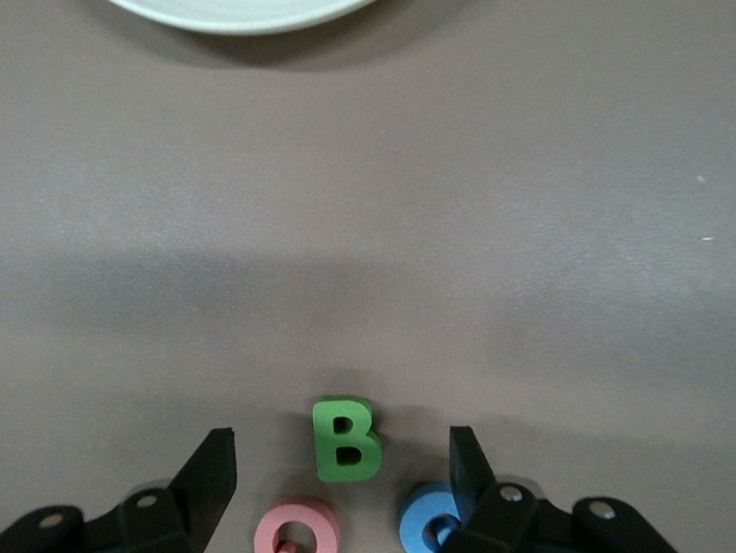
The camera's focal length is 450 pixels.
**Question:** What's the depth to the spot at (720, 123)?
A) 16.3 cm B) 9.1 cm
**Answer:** A

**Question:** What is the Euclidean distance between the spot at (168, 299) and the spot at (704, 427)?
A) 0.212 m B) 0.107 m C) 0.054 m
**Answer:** A

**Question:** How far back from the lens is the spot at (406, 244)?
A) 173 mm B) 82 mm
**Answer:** A

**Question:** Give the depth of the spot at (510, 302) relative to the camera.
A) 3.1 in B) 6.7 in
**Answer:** B

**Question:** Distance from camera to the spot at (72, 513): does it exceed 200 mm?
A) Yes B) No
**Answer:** B

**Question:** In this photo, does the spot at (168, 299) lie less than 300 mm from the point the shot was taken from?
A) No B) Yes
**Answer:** B

